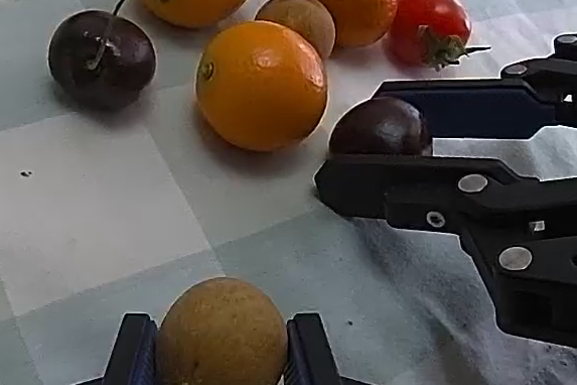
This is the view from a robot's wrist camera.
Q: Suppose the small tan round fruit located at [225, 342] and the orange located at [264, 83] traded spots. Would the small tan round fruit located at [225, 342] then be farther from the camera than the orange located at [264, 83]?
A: Yes.
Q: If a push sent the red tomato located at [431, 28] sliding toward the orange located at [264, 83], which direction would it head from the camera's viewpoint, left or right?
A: Left.
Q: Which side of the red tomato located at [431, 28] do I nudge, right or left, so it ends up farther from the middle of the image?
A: Left.
